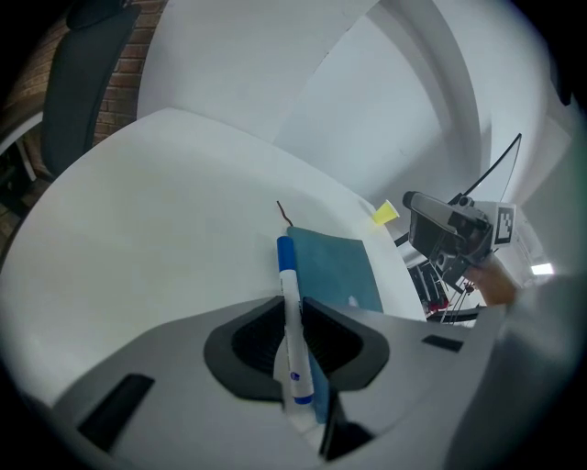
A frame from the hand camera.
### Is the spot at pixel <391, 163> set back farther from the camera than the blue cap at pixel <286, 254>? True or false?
True.

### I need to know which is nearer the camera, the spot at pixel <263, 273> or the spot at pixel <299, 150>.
spot at pixel <263, 273>

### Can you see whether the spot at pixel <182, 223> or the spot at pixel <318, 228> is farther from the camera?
spot at pixel <318, 228>

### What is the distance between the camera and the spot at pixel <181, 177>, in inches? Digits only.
5.1

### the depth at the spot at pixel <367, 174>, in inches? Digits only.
25.2

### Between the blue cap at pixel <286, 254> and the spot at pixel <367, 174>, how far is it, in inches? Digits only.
28.2

